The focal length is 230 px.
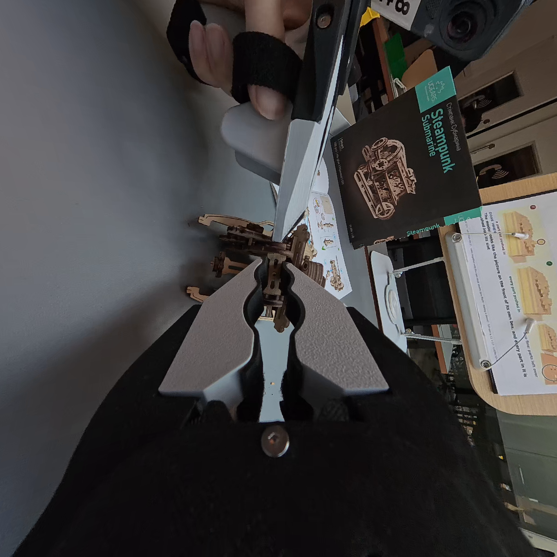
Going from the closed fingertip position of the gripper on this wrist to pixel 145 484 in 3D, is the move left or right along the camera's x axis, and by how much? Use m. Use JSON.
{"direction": "left", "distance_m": 0.023}

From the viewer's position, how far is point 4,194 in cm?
9.6

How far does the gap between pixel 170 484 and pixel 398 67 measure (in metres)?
2.557

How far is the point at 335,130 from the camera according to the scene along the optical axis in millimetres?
408

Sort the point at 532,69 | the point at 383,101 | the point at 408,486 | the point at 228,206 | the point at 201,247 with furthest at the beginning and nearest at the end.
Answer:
the point at 532,69
the point at 383,101
the point at 228,206
the point at 201,247
the point at 408,486

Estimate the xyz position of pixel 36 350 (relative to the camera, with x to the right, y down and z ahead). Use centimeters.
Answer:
(-9.9, 2.9, 9.6)

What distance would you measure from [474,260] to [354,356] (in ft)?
1.333

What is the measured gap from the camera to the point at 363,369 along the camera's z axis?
0.069 m

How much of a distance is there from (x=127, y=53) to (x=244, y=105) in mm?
91

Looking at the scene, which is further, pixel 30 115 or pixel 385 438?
pixel 30 115

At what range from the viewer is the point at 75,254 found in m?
0.111

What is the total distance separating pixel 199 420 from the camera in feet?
0.198

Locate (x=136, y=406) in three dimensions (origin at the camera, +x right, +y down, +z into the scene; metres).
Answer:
(-0.037, 0.033, 0.060)

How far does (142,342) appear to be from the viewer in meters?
0.127

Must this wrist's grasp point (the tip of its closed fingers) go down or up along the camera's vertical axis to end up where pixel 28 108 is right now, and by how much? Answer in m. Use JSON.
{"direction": "up", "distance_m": 0.065}

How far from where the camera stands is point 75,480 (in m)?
0.048

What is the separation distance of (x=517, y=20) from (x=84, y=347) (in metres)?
6.102

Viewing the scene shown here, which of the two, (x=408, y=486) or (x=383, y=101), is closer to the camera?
(x=408, y=486)

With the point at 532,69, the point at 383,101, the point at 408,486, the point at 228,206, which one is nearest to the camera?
the point at 408,486

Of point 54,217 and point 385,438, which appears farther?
point 54,217

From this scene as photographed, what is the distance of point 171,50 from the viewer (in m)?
0.175

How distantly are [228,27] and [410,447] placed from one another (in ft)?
0.687

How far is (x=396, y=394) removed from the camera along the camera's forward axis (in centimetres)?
6.3

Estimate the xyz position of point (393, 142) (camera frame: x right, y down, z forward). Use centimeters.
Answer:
(16.8, -19.9, 34.3)

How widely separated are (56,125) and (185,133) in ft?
0.255

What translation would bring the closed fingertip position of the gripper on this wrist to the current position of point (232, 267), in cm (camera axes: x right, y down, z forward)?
(-2.9, 0.6, 0.3)

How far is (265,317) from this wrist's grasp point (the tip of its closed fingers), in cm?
5.2
